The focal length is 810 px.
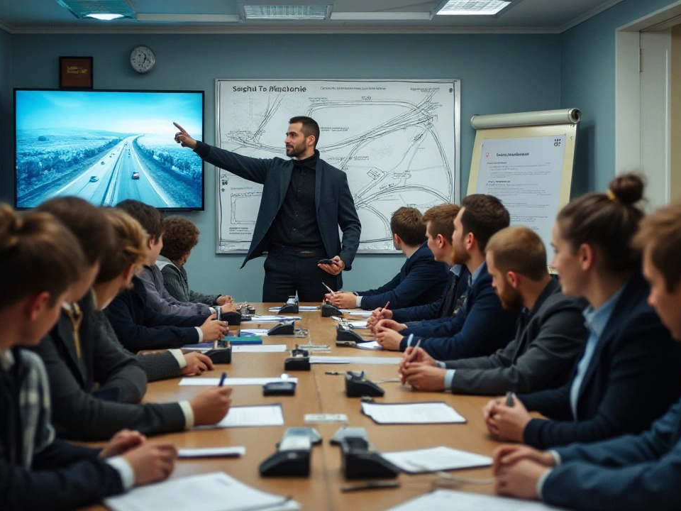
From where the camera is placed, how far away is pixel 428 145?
6.33 m

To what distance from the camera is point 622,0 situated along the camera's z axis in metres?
5.40

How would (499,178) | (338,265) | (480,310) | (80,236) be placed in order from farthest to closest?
(499,178) > (338,265) > (480,310) > (80,236)

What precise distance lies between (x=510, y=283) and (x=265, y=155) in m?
4.00

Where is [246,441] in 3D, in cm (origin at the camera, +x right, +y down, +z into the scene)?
(-21, 41, 177)

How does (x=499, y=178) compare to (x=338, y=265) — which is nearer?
(x=338, y=265)

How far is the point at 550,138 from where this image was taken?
19.2 feet

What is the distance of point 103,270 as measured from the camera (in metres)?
2.12

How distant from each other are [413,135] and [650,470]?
5.15 m

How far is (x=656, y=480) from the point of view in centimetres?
130

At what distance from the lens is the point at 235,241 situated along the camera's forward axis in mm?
6271

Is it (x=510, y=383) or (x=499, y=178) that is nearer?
(x=510, y=383)

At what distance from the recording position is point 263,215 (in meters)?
5.44

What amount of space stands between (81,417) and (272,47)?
16.1 ft

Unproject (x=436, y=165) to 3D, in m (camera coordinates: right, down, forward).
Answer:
(0.75, -0.70, 6.34)

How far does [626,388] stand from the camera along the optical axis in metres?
1.69

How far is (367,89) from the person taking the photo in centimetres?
629

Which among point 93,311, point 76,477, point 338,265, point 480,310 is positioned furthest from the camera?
point 338,265

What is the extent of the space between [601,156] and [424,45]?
1622 mm

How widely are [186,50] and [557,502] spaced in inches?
214

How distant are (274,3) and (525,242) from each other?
352 centimetres

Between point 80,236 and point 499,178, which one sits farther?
point 499,178

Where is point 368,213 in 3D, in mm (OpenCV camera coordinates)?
(217, -323, 6313)
